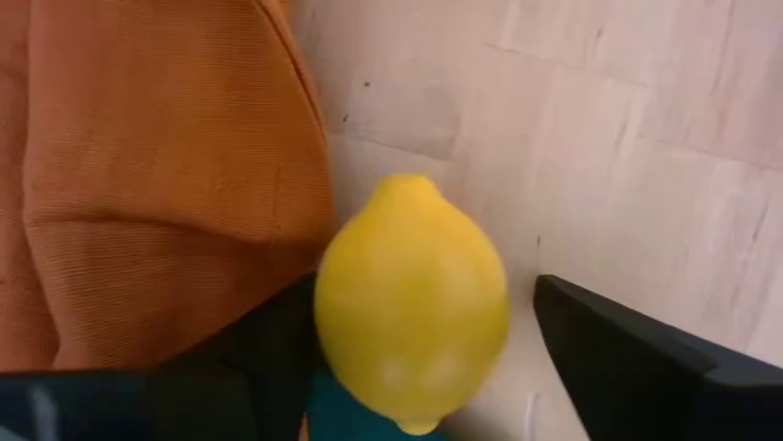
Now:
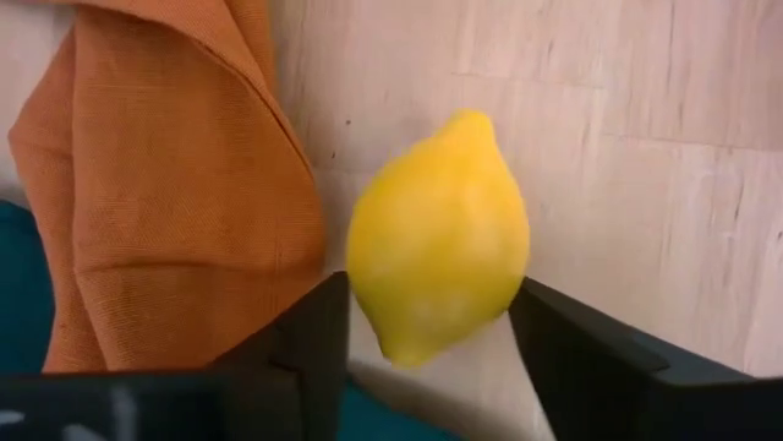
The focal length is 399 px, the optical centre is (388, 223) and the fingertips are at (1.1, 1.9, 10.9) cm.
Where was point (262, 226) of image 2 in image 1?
[260, 190]
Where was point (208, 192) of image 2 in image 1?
[198, 143]
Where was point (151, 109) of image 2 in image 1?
[135, 33]
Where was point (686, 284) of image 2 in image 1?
[696, 301]
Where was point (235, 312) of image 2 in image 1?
[220, 287]
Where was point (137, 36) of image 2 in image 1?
out of view
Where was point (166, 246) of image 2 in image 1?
[141, 201]
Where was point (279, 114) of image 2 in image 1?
[299, 62]
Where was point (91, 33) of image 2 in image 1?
out of view
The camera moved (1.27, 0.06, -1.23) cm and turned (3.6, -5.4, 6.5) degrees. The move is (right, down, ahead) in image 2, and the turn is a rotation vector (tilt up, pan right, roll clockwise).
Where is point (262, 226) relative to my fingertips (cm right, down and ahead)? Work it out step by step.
Same point in image 1: (260, 190)
Lens distortion: small
With the camera's turn undone = (260, 190) rotated by (-3.6, 5.4, -6.5) degrees = (299, 228)
Parallax in x = 299 - 262 = 37 px
Pixels from centre = 299 - 388 = -89 px
Depth = (focal length · move right - pixels from centre · move ahead) / parallax = (399 · 1.27 - (-89) · (-1.23)) / 37 = (506.73 - 109.47) / 37 = 397.26 / 37 = 10.7 cm
Right of the camera = (x - centre x) · depth / focal length = (262 - 388) · 10.7 / 399 = -3.4 cm
Down from the camera = (y - centre y) · depth / focal length = (226 - 223) · 10.7 / 399 = 0.1 cm
Offset = (right, down, depth) - fingertips = (-3.4, 0.1, 10.7) - (1.1, 1.9, 10.9) = (-4.5, -1.8, -0.2) cm
Would the fingertips close on that exact spot? maybe
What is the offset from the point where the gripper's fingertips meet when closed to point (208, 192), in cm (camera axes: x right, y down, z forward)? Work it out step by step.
Same point in image 1: (198, 143)
Lens distortion: small
With the camera's turn undone = (198, 143) rotated by (-3.6, 5.4, -6.5) degrees = (238, 190)
Parallax in x = 238 - 208 = 30 px
Pixels from centre = 238 - 388 = -150 px
Depth = (focal length · move right - pixels from centre · move ahead) / parallax = (399 · 1.27 - (-150) · (-1.23)) / 30 = (506.73 - 184.5) / 30 = 322.23 / 30 = 10.7 cm
Right of the camera = (x - centre x) · depth / focal length = (208 - 388) · 10.7 / 399 = -4.8 cm
Down from the camera = (y - centre y) · depth / focal length = (192 - 223) · 10.7 / 399 = -0.8 cm
Offset = (right, down, depth) - fingertips = (-4.8, -0.8, 10.7) - (1.1, 1.9, 10.9) = (-5.9, -2.7, -0.2) cm
Would the fingertips close on that exact spot? no
